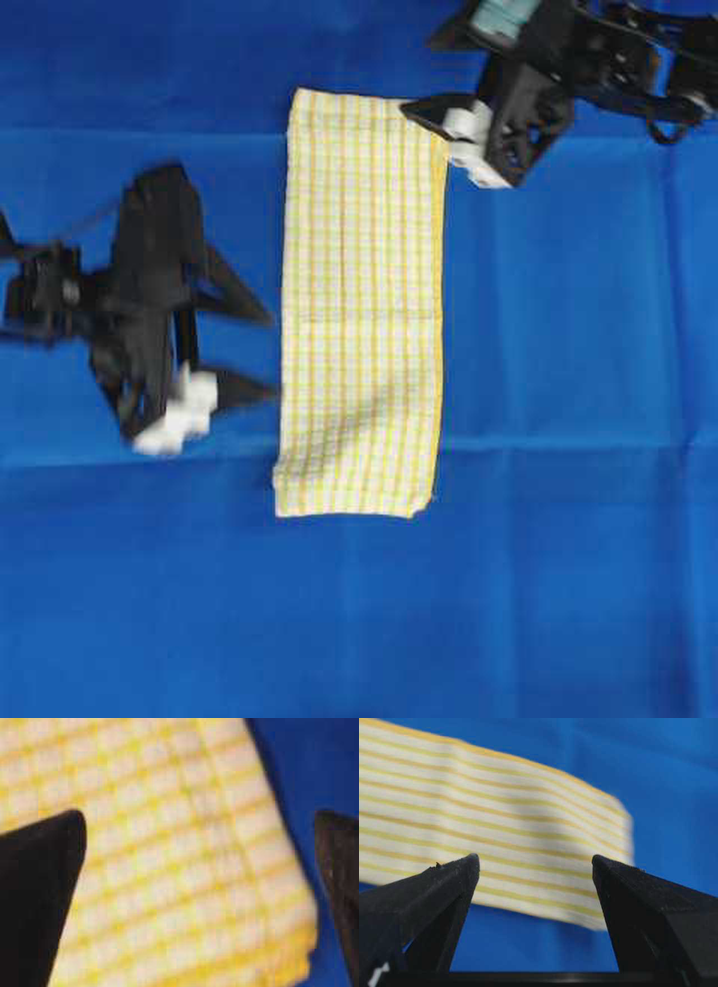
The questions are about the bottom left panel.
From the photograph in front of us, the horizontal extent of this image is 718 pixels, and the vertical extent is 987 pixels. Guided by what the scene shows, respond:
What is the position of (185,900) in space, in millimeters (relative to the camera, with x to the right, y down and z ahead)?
(2, 18, 301)

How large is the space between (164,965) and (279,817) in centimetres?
7.2

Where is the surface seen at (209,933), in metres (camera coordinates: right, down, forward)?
(0.011, 0.030, 0.298)

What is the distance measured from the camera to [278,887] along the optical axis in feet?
0.996

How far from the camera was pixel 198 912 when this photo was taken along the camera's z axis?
0.300 meters

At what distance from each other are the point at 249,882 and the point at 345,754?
0.067 meters

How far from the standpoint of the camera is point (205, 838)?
0.308m

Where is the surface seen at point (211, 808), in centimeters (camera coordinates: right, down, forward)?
(1.2, -1.7, 31.1)

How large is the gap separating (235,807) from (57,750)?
0.242 ft

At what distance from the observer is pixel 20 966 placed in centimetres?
13.3

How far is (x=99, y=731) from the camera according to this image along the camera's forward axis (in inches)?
12.58

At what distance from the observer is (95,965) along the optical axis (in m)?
0.296

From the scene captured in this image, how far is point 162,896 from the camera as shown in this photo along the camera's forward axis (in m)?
0.302

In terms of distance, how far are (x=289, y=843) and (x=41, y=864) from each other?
0.616 ft

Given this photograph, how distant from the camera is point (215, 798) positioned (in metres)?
0.312

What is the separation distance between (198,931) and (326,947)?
1.90 inches

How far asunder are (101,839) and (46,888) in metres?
0.171

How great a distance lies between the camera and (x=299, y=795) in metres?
0.316
